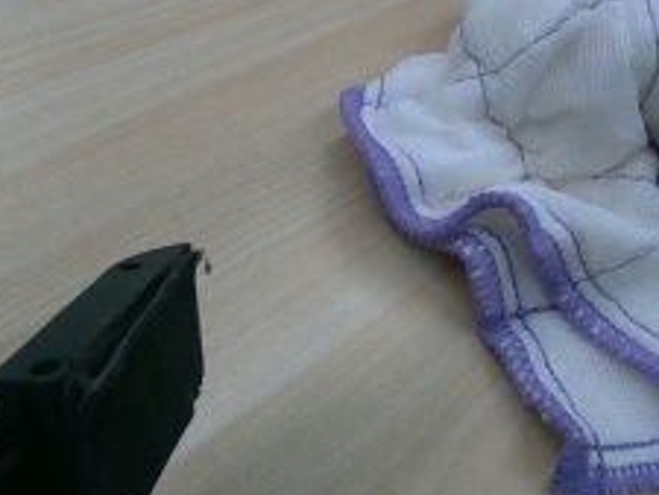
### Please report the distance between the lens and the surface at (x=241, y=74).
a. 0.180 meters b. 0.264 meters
a.

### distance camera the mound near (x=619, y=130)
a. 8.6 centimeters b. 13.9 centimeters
b.

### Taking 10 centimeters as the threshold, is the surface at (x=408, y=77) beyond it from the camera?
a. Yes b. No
a.

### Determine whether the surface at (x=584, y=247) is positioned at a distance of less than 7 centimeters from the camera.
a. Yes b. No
b.

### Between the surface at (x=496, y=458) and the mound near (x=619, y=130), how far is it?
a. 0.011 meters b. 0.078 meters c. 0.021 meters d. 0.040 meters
b.

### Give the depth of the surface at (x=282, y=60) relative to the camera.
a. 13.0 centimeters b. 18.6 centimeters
b.

